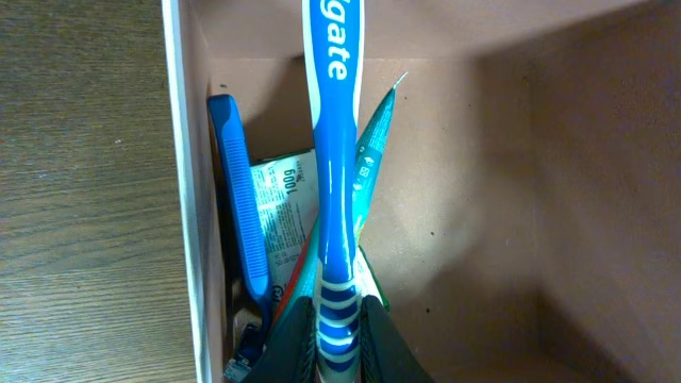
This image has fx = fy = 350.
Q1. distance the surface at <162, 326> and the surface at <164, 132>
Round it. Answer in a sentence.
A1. The direct distance between the surface at <162, 326> and the surface at <164, 132> works out to 10 cm.

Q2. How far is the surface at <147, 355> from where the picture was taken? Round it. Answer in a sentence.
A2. Looking through the camera, the surface at <147, 355> is about 17 cm away.

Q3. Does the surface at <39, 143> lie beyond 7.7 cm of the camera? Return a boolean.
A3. true

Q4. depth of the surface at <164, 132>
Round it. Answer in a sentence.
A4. The depth of the surface at <164, 132> is 17 cm.

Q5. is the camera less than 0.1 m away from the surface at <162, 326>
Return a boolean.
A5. false

